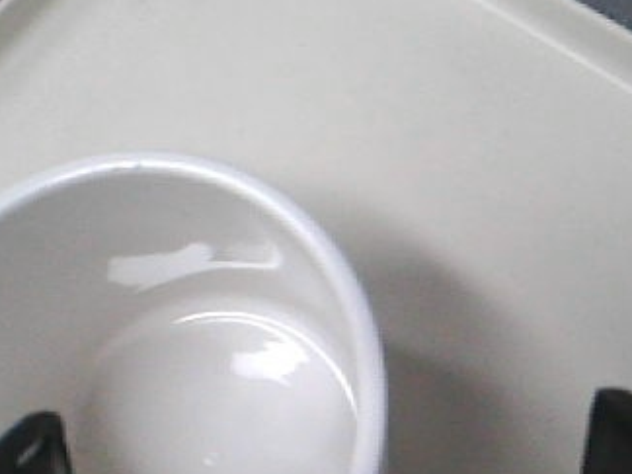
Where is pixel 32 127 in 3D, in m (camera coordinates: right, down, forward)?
(-0.084, -0.032, 0.283)

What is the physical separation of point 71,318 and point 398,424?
8.6cm

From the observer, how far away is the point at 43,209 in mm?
185

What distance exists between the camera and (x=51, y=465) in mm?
104

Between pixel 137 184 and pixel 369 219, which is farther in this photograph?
pixel 369 219

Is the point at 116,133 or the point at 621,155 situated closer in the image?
the point at 621,155

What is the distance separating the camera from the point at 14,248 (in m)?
0.187

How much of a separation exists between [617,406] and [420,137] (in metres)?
0.166

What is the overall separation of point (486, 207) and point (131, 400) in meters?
0.106

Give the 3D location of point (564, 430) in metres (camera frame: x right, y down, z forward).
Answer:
(0.061, 0.048, 0.239)

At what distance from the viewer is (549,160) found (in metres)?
0.261

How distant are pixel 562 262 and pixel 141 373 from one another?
0.372ft

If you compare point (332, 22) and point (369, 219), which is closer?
point (369, 219)

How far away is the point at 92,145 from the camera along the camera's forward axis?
27.9 cm

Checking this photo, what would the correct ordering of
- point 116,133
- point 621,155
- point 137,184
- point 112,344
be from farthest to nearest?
point 116,133, point 621,155, point 112,344, point 137,184

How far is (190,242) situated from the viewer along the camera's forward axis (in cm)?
20.8

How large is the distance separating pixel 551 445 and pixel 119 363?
10.9 cm

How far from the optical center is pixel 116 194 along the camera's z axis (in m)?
0.188

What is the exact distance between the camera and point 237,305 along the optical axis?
249 mm

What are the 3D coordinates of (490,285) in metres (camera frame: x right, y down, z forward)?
(0.046, 0.013, 0.252)

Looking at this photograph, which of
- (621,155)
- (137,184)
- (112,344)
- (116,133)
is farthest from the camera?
(116,133)

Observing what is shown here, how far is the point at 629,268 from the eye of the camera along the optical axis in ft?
0.818

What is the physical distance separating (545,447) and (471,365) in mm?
26
